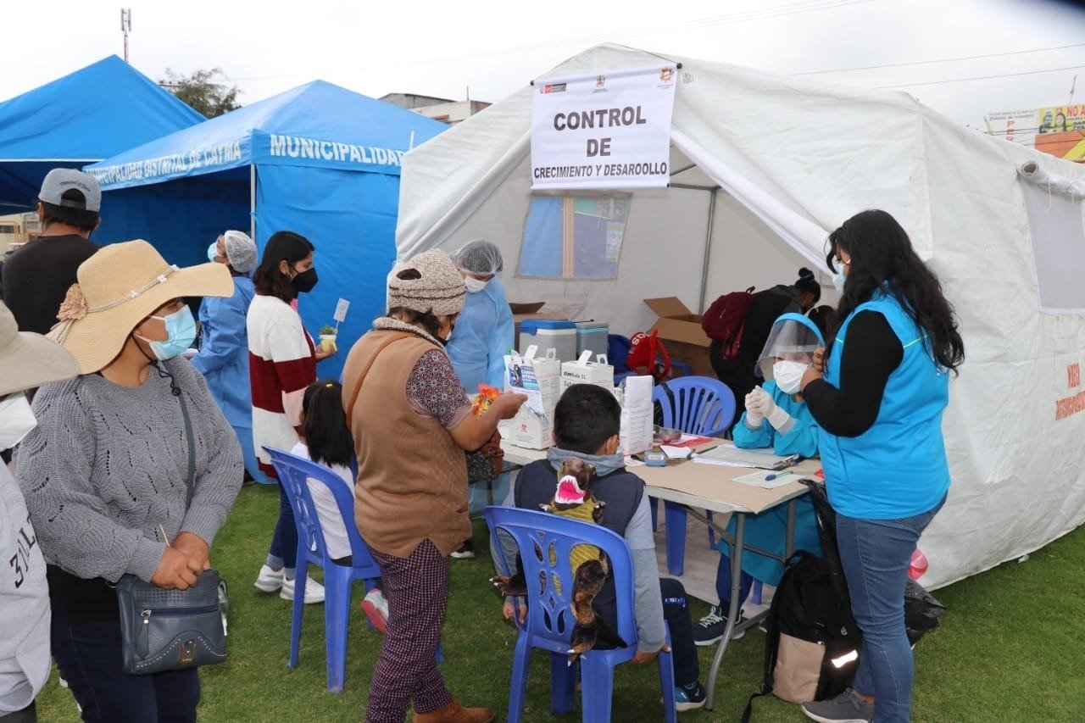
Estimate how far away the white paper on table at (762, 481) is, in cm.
299.0
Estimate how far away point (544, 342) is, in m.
4.512
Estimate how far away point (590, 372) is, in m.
3.305
